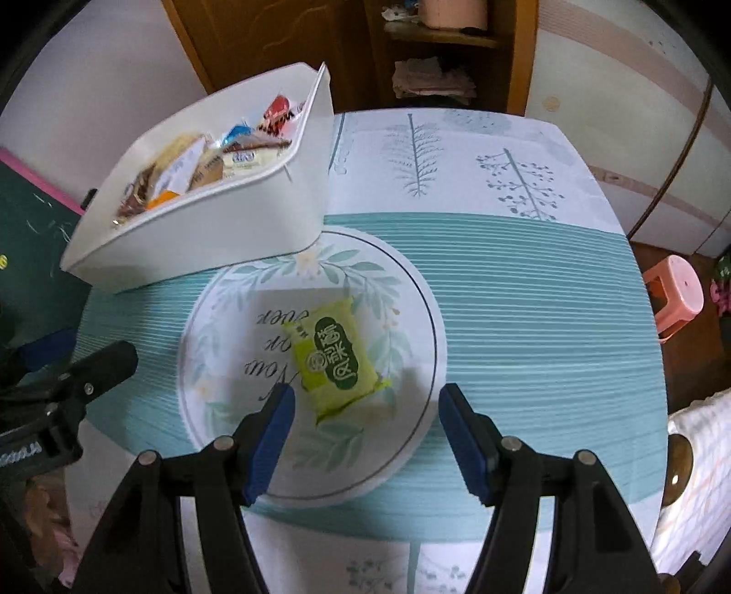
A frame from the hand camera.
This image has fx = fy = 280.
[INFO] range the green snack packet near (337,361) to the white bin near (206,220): 12 centimetres
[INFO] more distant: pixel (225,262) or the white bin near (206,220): pixel (225,262)
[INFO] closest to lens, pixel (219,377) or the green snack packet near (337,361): the green snack packet near (337,361)
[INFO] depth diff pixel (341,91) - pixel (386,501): 87 centimetres
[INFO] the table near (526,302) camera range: 17 centimetres
